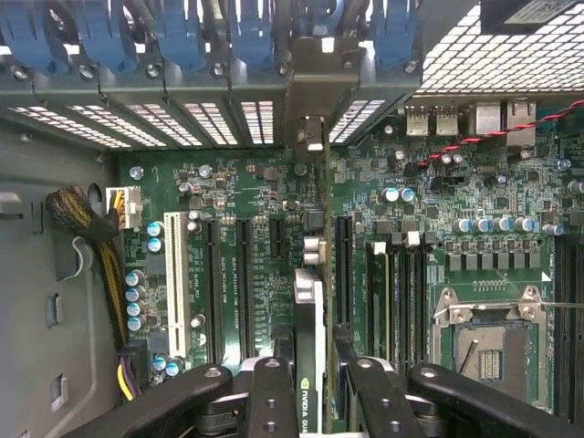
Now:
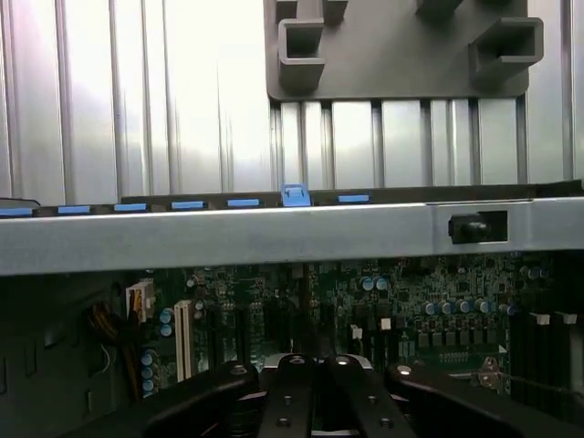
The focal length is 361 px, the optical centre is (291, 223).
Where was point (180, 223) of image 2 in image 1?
moved
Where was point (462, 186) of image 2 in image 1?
hidden
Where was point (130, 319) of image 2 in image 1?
[108, 215]
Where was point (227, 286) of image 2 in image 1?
[227, 197]
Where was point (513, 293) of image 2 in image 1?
[559, 212]
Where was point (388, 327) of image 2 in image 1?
[416, 241]
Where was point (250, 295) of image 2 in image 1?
[254, 207]
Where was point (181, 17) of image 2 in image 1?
out of view
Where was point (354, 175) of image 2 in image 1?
hidden
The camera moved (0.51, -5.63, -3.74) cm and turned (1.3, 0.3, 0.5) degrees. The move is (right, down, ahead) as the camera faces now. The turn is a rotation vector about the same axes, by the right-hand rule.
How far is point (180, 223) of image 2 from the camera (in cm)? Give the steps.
In image 1: it moved, so can't triangulate
Estimated depth ≈ 10.7 cm
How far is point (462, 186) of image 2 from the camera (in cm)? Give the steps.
In image 1: hidden, so can't triangulate
Estimated depth ≈ 27.2 cm
